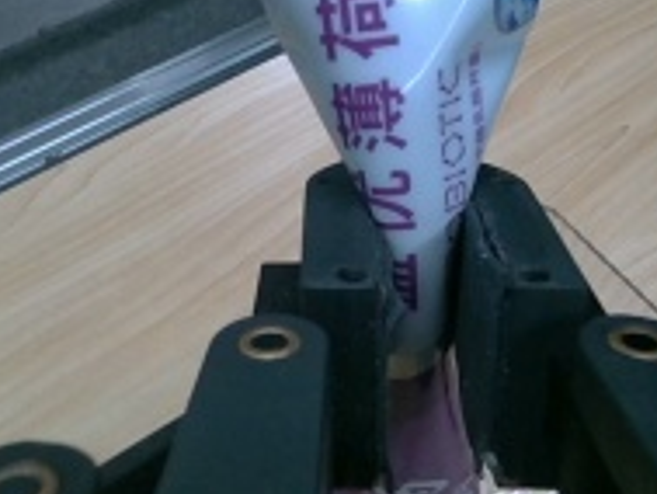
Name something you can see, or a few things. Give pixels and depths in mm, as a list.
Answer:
- tube (415, 26): 77 mm

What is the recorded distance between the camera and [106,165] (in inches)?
17.25

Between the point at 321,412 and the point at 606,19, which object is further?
the point at 606,19

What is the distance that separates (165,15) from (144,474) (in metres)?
1.447

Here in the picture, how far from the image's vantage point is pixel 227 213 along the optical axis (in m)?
0.419

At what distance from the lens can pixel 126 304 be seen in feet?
1.274

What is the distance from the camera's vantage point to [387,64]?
0.079 meters

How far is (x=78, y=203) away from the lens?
1.385 feet

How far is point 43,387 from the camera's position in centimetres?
36.3

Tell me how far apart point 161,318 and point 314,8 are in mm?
323

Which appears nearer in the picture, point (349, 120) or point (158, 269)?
point (349, 120)

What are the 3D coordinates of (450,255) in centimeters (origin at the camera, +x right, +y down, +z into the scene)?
(1.5, 0.1, 9.5)

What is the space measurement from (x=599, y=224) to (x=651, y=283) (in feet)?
0.139

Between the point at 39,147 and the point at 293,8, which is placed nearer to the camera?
the point at 293,8

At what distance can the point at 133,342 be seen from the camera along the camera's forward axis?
377 millimetres

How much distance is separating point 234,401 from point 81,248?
0.363 meters

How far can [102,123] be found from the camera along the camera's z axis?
124.7 cm

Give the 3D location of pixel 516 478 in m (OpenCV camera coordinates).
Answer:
(0.021, 0.026, 0.086)
